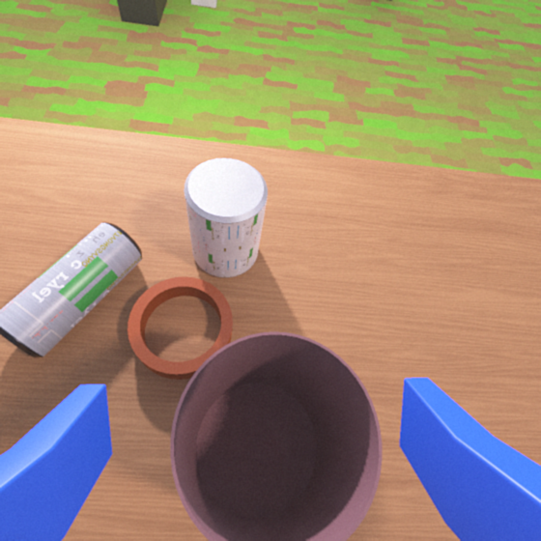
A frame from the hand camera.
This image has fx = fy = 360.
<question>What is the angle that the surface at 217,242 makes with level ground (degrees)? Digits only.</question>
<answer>90</answer>
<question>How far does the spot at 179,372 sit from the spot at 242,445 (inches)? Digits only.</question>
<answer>3.3</answer>
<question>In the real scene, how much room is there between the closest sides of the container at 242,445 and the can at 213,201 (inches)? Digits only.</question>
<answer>4.4</answer>
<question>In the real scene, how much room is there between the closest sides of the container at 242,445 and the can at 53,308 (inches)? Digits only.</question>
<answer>5.6</answer>
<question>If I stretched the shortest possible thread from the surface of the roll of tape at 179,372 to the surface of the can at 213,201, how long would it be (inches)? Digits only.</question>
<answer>0.7</answer>
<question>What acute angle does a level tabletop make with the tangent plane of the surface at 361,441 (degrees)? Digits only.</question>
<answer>90</answer>
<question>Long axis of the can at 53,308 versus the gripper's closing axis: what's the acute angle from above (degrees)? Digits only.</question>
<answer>55</answer>
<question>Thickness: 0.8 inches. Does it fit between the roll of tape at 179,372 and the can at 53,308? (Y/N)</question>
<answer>Y</answer>
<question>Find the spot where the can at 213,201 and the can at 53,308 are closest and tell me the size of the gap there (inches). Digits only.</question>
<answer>2.0</answer>
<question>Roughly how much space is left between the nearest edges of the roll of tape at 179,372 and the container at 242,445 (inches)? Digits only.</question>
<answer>1.0</answer>
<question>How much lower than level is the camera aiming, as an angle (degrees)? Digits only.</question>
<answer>61</answer>
